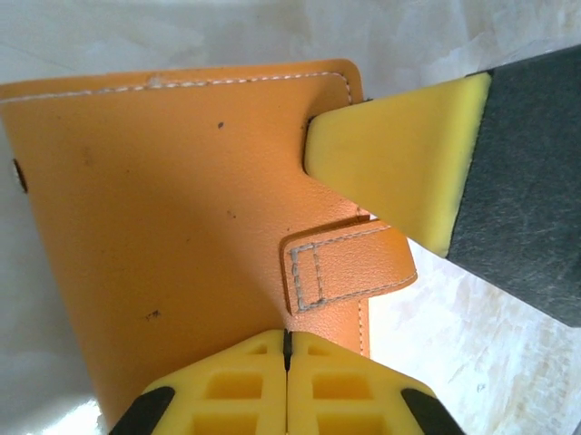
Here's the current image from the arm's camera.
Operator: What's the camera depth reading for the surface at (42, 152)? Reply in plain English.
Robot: Measured from the camera, the surface at (42, 152) is 7 centimetres away.
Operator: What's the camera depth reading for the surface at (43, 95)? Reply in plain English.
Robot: Measured from the camera, the surface at (43, 95) is 7 centimetres away.
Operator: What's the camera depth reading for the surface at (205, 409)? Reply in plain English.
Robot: Measured from the camera, the surface at (205, 409) is 6 centimetres away.
